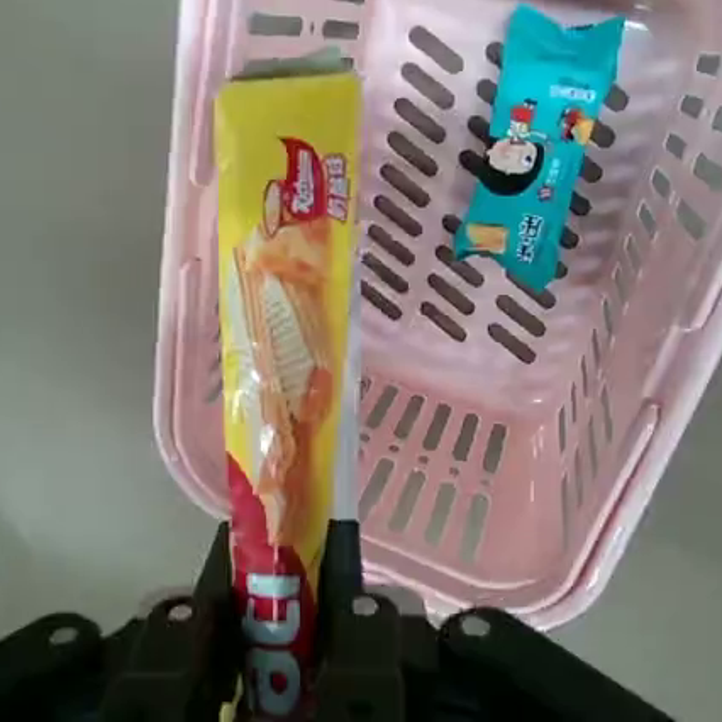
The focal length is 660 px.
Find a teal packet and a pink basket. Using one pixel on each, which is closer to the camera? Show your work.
Teal packet: at (558, 73), depth ≈ 29.5 cm
Pink basket: at (524, 416), depth ≈ 38.8 cm
Depths: 29.5 < 38.8
Closer: teal packet
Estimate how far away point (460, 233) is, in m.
0.34
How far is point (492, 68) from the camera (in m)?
0.33
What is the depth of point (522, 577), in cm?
27.7
